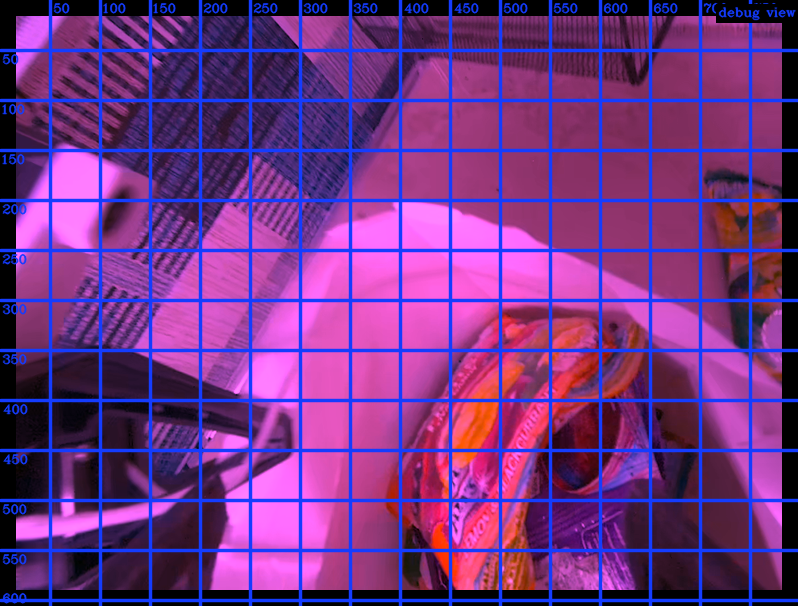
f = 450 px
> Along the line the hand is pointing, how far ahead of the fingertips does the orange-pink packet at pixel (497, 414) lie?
7.8 cm.
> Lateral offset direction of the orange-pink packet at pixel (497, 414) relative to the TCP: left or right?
Right.
